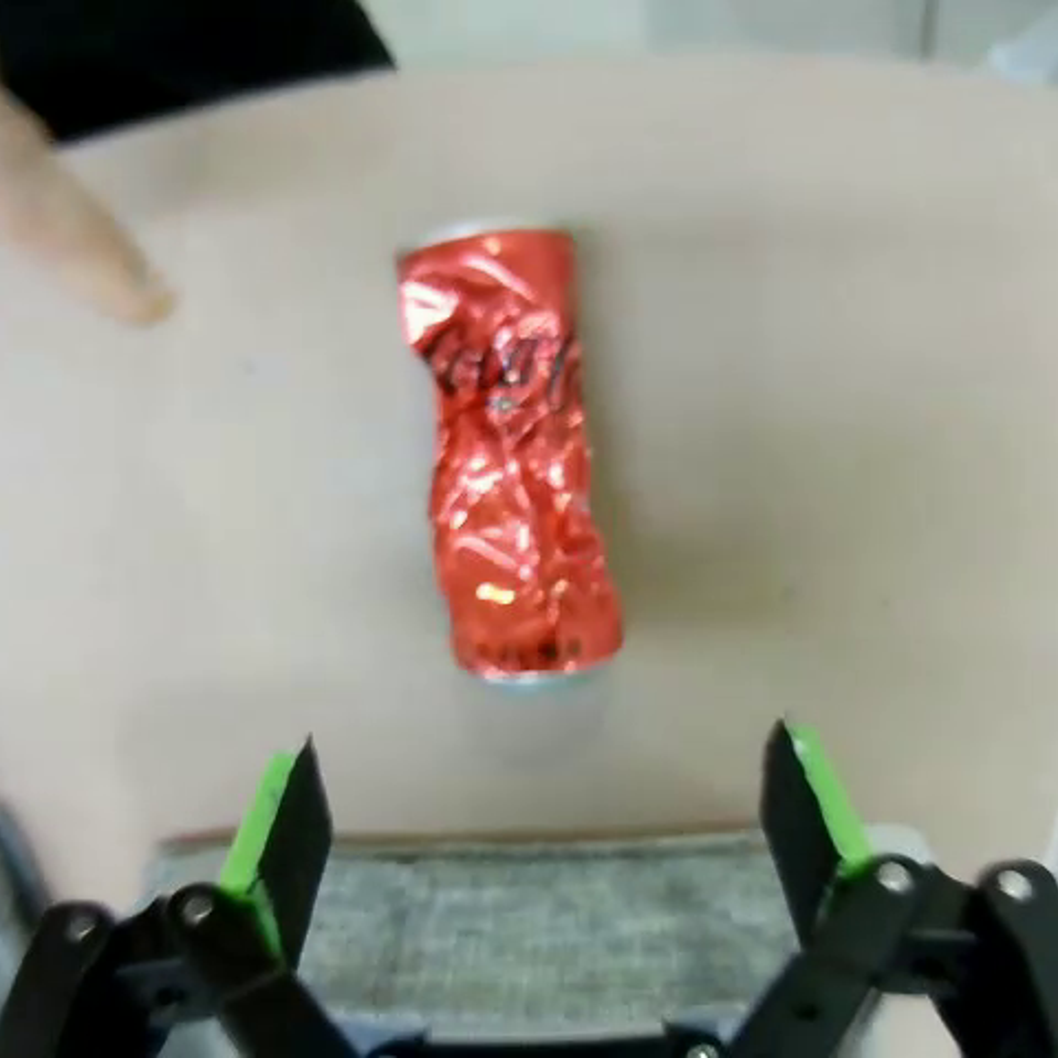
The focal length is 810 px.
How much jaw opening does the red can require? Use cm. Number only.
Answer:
4.2
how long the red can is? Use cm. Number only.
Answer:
11.8
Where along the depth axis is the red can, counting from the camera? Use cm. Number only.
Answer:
21.5
